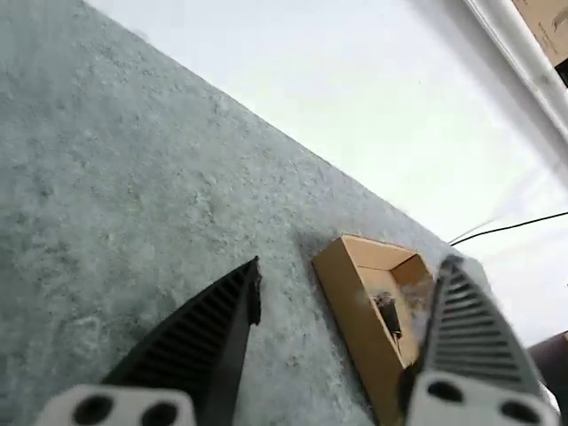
- What is the depth value of the box seen at (x=351, y=303), in cm?
- 33.2 centimetres
- So which is further, the spot at (x=543, y=17) or the spot at (x=82, y=379)?
- the spot at (x=543, y=17)
- What depth would a depth sensor at the camera report for the spot at (x=403, y=198), in cm?
- 63.8 centimetres
